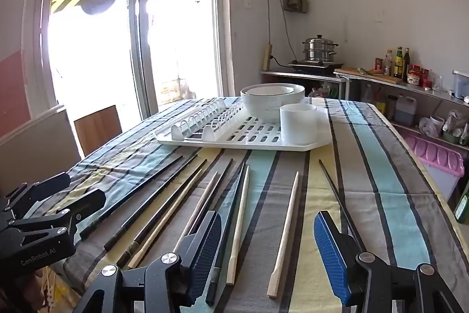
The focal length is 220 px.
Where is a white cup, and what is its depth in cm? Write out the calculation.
Pixel: (299, 119)
Edges: (280, 124), (317, 124)
Size in pixels = 317 - 280 = 37 px
True size ≈ 6.5 cm
Depth = focal length · true size / size in pixels = 220 · 6.5 / 37 = 38.6 cm
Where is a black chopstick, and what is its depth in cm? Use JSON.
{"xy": [113, 240], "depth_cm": 19.8}
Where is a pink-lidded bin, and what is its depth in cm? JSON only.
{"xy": [442, 163], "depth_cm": 101.0}
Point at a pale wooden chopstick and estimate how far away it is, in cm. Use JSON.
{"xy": [276, 276], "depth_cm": 17.4}
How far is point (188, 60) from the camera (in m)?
2.557
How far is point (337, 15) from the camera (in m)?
1.481
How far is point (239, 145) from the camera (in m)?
0.380
